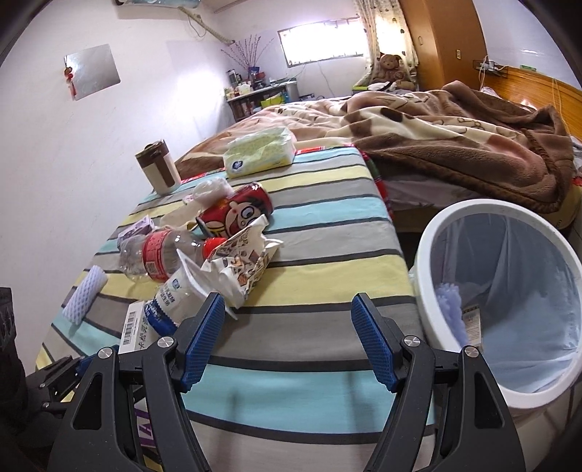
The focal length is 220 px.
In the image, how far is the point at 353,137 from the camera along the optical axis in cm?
60.0

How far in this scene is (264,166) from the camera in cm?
40.5

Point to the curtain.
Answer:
(385,32)

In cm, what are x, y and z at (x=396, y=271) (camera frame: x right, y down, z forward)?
(9.5, 2.7, 17.4)

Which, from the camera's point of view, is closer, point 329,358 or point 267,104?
point 329,358

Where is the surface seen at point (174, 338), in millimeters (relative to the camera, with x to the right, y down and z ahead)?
(-44, 39, 75)

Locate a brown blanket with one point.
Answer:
[454,142]

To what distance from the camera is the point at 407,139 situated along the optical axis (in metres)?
0.532

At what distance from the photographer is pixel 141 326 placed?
15.3 cm

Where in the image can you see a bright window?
(322, 40)

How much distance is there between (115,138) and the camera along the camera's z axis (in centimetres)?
100.9

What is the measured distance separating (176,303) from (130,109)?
1.642 meters

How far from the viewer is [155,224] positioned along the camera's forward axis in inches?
15.09

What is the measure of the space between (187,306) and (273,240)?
0.333ft

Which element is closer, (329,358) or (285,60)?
(329,358)

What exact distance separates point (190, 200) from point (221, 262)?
19.4 cm

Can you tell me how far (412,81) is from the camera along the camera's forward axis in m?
1.684

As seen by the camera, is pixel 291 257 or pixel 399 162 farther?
pixel 399 162

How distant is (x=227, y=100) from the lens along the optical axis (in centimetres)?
206.8

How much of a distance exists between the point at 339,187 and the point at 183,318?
251mm
